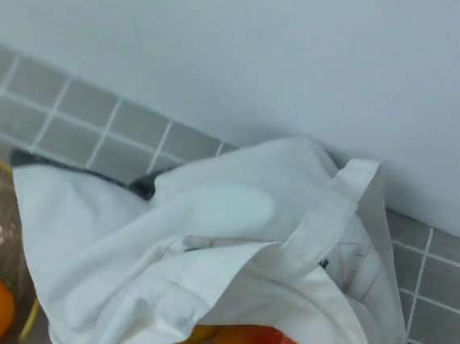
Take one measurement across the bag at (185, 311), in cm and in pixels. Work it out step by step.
Physical size ~ 23.9 cm
Endpoints: (48, 319), (399, 300)
Apparent size = sqrt((399 - 48)**2 + (319 - 300)**2) = 352 px
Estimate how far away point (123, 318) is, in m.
0.404
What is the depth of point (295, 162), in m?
0.522
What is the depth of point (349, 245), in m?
0.481
